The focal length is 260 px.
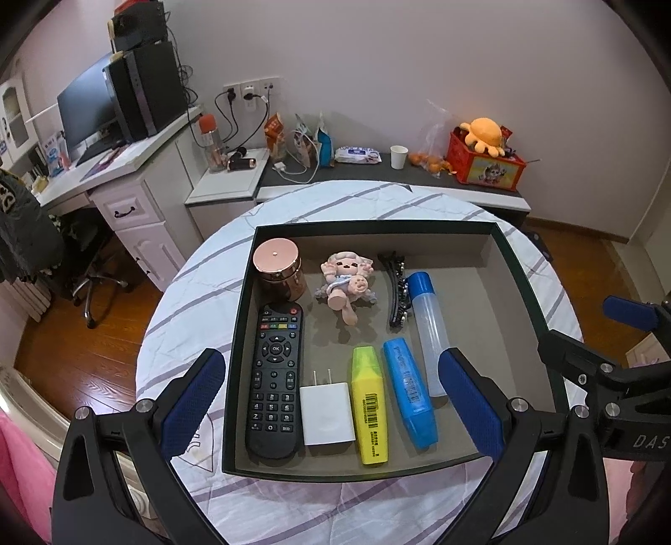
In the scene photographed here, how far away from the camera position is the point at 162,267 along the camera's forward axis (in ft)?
3.117

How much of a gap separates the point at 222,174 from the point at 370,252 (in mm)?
927

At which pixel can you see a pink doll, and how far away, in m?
(346,281), 0.226 m

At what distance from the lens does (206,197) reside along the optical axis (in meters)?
0.883

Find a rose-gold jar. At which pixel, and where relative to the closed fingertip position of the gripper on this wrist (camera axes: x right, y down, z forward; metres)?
(277,268), offset (-0.047, -0.041, 0.101)

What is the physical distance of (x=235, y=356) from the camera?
0.596 feet

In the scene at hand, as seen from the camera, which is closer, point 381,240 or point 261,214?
point 381,240

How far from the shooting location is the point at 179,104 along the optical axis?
752 millimetres

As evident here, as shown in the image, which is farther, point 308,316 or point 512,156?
point 512,156

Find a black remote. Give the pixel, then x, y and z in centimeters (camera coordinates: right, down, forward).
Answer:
(275,382), at (-4.6, 9.0, 20.3)

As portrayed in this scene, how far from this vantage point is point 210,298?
27.2cm

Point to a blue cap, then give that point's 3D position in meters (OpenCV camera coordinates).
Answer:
(421, 284), at (0.092, 0.008, 0.248)

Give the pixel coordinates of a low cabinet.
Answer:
(461,197)

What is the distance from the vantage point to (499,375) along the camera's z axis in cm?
20.5

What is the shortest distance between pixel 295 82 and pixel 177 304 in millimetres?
1003

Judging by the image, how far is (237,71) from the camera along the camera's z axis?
0.778 metres

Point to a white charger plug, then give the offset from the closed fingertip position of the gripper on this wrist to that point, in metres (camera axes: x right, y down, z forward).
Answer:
(326, 413), offset (-0.002, 0.071, 0.049)

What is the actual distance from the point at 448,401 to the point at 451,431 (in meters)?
0.029

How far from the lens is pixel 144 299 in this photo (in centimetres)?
111.7

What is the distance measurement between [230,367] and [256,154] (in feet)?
3.571

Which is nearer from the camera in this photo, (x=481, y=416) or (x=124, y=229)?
(x=481, y=416)

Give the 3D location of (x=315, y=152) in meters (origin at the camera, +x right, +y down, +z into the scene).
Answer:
(-0.056, -0.499, 0.963)

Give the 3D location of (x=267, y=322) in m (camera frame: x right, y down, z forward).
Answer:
(-0.059, 0.044, 0.242)
